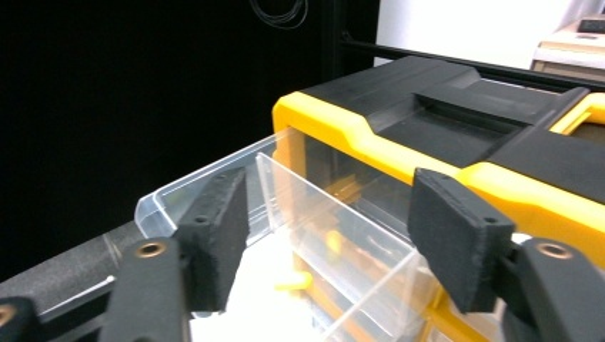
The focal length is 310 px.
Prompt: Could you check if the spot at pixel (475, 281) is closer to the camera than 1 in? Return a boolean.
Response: false

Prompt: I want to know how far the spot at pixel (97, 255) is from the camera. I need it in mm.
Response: 1293 mm

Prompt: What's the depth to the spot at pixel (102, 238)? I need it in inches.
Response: 53.8 in

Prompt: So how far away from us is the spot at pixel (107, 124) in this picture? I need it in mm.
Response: 1123 mm

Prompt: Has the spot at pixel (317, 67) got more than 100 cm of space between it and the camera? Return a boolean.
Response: true

